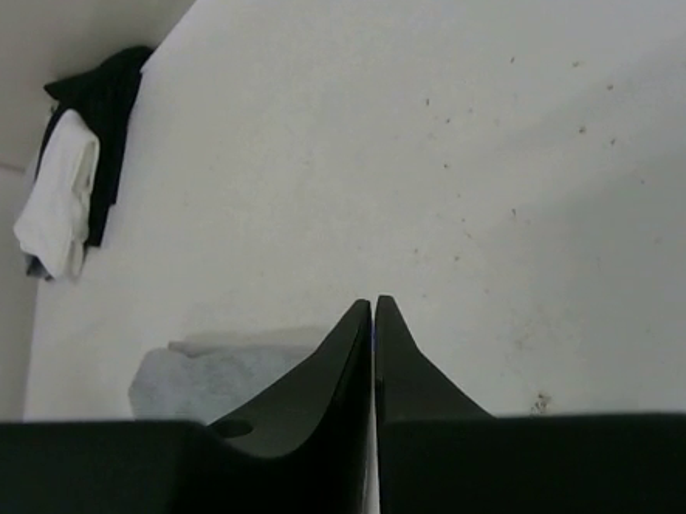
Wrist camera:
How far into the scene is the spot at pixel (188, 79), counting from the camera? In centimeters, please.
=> It's roughly 56.5 centimeters from the lens.
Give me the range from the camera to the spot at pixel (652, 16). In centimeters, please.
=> 21.9 centimeters.
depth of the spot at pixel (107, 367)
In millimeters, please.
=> 584 millimeters.
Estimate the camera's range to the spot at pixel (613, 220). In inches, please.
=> 8.6 inches, roughly.
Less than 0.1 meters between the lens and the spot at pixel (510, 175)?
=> no
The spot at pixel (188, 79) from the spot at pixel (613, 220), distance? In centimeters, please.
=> Around 44.8 centimeters.
